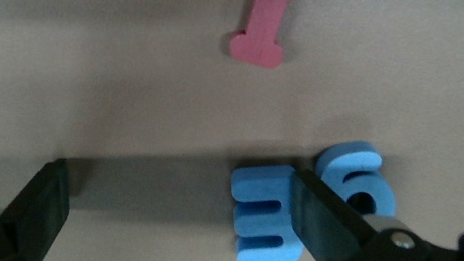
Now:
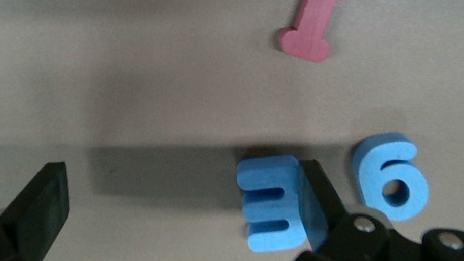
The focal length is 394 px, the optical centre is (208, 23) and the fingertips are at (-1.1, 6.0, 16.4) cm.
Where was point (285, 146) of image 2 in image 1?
[248, 157]
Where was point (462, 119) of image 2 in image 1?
[430, 126]
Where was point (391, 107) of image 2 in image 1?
[354, 114]
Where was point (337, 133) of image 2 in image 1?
[298, 143]
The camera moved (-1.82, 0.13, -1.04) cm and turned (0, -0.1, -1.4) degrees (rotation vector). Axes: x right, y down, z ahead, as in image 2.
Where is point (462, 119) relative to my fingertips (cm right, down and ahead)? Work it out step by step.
Same point in image 1: (430, 126)
Lens distortion: small
Without the rotation = (430, 126) rotated by (0, 0.1, 1.4) degrees = (428, 132)
Parallax in x = 428 - 462 = -34 px
Pixels from centre = 428 - 208 = 220 px
Depth = (focal length × move right - pixels from centre × move ahead) / parallax = (394 × (-1.82) - 220 × (-1.04)) / (-34) = (-717.08 - (-228.8)) / (-34) = -488.28 / (-34) = 14.4 cm
Right of the camera = (x - centre x) × depth / focal length = (462 - 208) × 14.4 / 394 = 9.3 cm
Down from the camera = (y - centre y) × depth / focal length = (119 - 23) × 14.4 / 394 = 3.5 cm
From the fingertips = (right, down, depth) - fingertips = (9.3, 3.5, 14.4) - (-1.1, 6.0, 16.4) = (10.4, -2.5, -2.0) cm
Would closing now pinch that exact spot? no
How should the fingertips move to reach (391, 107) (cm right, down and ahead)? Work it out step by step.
Same point in image 1: (354, 114)
Lens distortion: small
Without the rotation = (354, 114) rotated by (0, 0.1, 1.4) degrees = (353, 118)
Parallax in x = 353 - 391 = -38 px
Pixels from centre = 353 - 208 = 145 px
Depth = (focal length × move right - pixels from centre × move ahead) / parallax = (394 × (-1.82) - 145 × (-1.04)) / (-38) = (-717.08 - (-150.8)) / (-38) = -566.28 / (-38) = 14.9 cm
Right of the camera = (x - centre x) × depth / focal length = (391 - 208) × 14.9 / 394 = 6.9 cm
Down from the camera = (y - centre y) × depth / focal length = (107 - 23) × 14.9 / 394 = 3.2 cm
From the fingertips = (right, down, depth) - fingertips = (6.9, 3.2, 14.9) - (-1.1, 6.0, 16.4) = (8.0, -2.8, -1.5) cm
Would closing now pinch that exact spot? no
